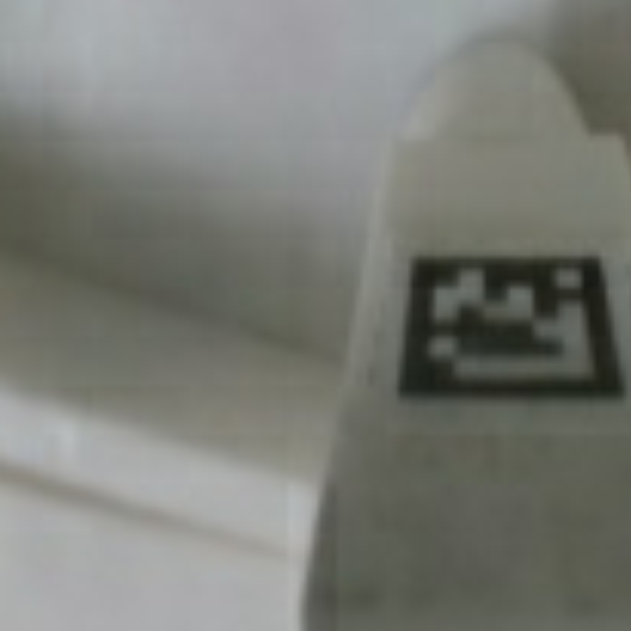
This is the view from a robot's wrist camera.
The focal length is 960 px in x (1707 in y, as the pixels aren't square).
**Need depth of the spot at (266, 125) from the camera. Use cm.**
15.3 centimeters.

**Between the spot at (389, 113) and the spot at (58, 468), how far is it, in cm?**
5.6 centimeters.

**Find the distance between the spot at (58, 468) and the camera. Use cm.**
14.3 centimeters.

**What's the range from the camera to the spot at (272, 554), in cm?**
14.0 centimeters.

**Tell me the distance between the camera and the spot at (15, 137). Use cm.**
16.0 centimeters.

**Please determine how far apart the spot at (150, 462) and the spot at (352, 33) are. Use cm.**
4.6 centimeters.

